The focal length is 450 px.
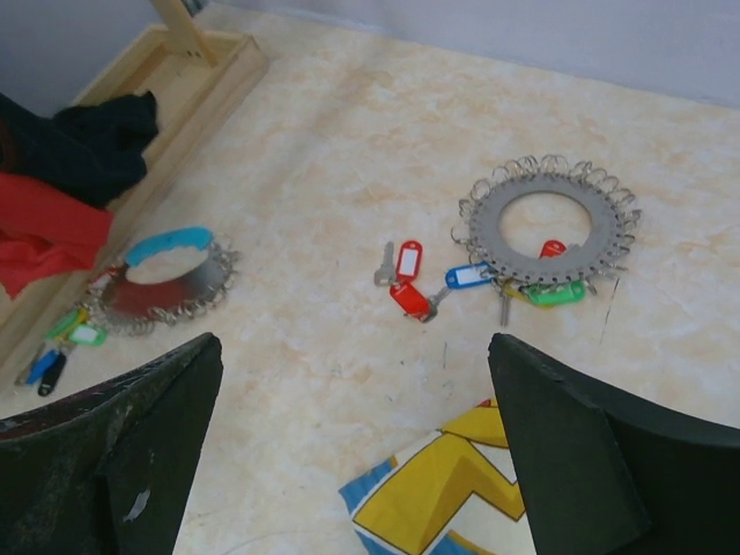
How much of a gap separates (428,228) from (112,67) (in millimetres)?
590

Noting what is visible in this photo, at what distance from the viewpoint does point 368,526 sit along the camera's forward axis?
12.89 inches

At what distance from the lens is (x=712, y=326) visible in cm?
36.2

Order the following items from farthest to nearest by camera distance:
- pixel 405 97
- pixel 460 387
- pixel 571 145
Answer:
pixel 405 97 > pixel 571 145 > pixel 460 387

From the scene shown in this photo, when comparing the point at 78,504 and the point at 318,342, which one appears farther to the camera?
the point at 318,342

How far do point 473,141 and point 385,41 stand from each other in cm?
24.9

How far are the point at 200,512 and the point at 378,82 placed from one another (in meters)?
0.541

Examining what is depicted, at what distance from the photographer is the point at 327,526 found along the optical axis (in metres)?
0.362

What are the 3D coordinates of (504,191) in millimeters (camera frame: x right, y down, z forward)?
(139, -93, 467)

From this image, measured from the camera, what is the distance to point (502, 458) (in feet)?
1.085

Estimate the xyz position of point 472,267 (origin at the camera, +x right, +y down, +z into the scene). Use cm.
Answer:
(9.8, -1.3, 43.5)

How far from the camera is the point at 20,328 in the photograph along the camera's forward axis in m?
0.511

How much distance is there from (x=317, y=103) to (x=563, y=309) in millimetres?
423

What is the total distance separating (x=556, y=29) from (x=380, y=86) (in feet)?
0.722

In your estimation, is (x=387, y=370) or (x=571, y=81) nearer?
(x=387, y=370)

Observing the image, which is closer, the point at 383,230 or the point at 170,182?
the point at 383,230

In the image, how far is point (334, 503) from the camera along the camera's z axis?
0.369m

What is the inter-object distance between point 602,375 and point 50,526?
15.07 inches

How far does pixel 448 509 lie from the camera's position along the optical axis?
0.325 meters

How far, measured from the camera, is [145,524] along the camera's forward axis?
0.095 metres

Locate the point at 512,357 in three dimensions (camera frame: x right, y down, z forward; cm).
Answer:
(3.9, 2.1, 12.4)

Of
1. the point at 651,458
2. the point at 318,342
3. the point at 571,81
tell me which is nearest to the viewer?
the point at 651,458

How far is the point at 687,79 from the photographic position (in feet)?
1.512
